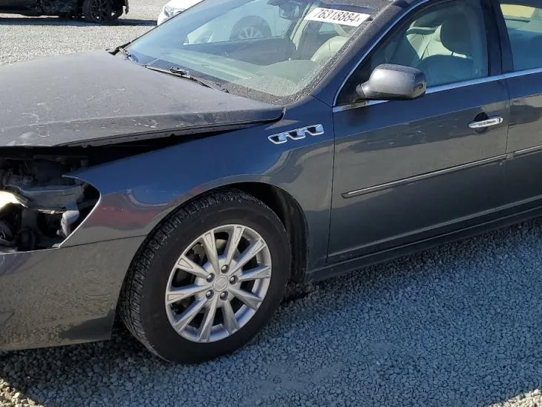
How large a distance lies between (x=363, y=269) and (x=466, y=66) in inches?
48.4

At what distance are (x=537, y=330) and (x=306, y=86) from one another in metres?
1.64

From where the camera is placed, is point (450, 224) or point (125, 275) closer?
point (125, 275)

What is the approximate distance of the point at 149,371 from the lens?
3115mm

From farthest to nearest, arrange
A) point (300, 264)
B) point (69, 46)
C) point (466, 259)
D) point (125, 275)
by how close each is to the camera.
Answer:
1. point (69, 46)
2. point (466, 259)
3. point (300, 264)
4. point (125, 275)

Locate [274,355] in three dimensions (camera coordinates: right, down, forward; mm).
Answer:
(15, 675, 3290)

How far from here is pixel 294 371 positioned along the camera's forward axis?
3.17m

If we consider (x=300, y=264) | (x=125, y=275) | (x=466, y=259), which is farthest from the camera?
(x=466, y=259)

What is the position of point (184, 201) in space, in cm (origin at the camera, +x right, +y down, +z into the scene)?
(-34, -1, 290)

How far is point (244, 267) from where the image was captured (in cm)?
318

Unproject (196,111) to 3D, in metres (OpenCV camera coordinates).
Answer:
(-0.32, -0.39, 3.09)

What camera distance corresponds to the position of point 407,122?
355 cm

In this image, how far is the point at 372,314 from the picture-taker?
3.68 m

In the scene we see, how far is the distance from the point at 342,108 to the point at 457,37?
1.01m

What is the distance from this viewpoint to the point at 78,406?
2.88 metres

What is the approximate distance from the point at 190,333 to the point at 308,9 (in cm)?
186

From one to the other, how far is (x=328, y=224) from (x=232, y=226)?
21.6 inches

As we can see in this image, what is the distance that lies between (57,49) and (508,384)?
1051cm

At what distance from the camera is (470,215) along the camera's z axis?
4.01m

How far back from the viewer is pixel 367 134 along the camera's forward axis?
3.41 metres

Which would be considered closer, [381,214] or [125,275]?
[125,275]

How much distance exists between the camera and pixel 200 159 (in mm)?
2937

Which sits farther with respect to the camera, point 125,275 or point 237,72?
point 237,72
